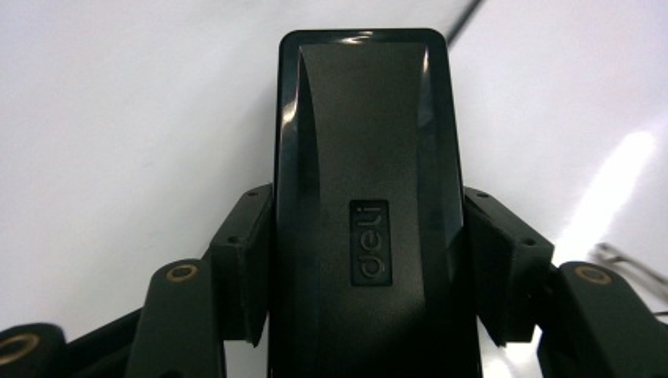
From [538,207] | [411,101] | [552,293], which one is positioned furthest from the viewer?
[538,207]

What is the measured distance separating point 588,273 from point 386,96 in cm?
5.6

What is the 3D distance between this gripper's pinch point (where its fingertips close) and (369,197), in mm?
37

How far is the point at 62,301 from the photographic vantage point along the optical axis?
12.7 centimetres

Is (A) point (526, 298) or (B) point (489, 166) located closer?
(A) point (526, 298)

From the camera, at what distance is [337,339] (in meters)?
0.069

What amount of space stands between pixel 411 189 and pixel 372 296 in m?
0.025

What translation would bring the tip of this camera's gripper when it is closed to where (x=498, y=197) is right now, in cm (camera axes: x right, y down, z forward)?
(4.6, -0.5, 0.2)

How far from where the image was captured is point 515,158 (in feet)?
0.389

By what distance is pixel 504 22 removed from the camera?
0.432 feet

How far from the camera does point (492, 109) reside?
4.87 inches

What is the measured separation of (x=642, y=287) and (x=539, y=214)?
0.035m

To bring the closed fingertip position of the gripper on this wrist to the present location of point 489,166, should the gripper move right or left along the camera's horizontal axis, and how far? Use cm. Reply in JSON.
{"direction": "right", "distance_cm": 4.4}

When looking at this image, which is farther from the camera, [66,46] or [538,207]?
[66,46]

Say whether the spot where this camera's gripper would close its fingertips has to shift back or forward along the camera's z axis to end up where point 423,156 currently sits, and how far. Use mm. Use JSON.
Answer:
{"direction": "back", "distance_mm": 33}

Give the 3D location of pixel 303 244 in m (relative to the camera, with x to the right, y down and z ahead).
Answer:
(-0.007, 0.012, 0.074)

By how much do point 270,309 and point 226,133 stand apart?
8.4 cm

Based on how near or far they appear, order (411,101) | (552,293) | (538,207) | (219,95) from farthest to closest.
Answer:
(219,95)
(538,207)
(411,101)
(552,293)

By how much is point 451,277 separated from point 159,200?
4.37 inches

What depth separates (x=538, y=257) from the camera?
0.063m

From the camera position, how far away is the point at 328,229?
7.5 centimetres

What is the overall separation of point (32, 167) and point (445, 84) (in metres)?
0.166

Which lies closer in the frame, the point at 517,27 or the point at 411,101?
the point at 411,101

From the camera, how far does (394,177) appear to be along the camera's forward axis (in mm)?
79

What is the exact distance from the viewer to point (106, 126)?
143mm

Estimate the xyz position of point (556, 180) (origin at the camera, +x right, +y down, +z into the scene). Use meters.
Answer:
(0.076, -0.003, 0.115)

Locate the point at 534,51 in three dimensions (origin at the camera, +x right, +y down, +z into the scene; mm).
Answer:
(75, -52, 127)
